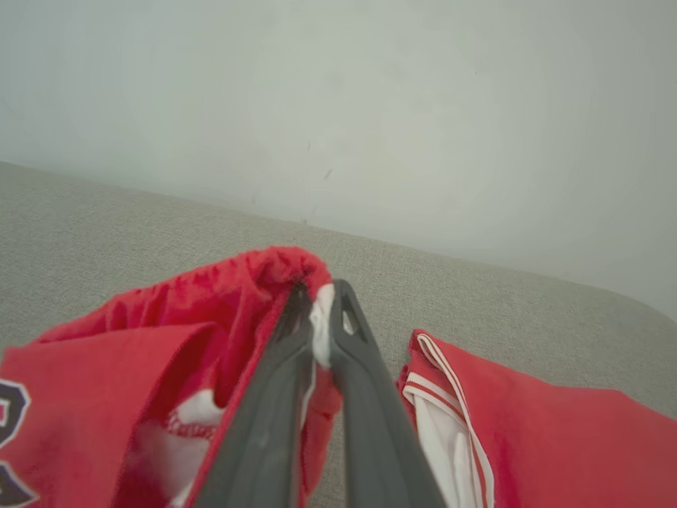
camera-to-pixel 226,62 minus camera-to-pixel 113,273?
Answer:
About 17.7cm
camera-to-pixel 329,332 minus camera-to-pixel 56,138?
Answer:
About -48.0cm
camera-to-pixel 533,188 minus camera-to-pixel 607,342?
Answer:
About 16.2cm
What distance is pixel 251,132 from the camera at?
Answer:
About 49.3cm
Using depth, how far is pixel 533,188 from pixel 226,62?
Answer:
About 44.1cm
